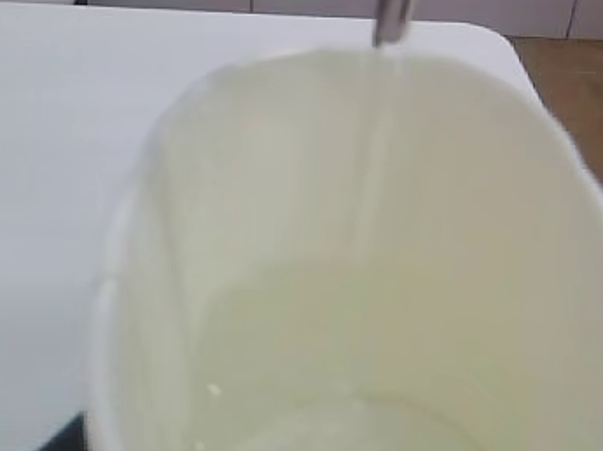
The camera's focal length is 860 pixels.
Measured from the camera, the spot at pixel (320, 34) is 19 inches away.
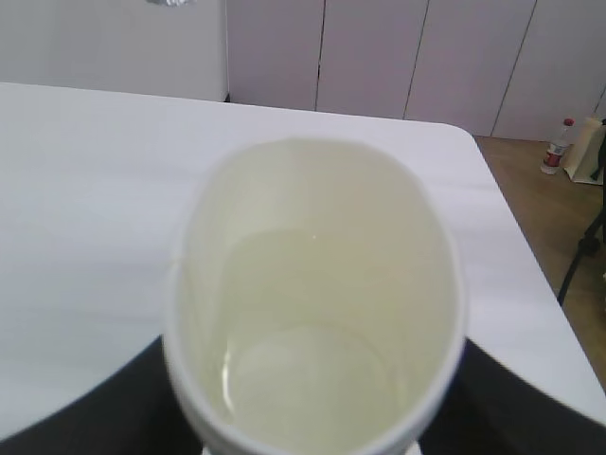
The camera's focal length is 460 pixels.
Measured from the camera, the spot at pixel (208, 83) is 66 inches away.
